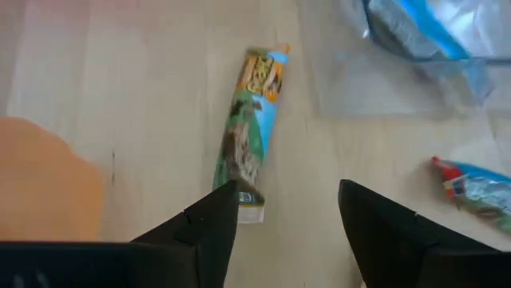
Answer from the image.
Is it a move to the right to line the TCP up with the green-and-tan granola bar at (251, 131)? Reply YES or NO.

NO

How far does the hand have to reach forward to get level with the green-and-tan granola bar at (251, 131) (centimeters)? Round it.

7

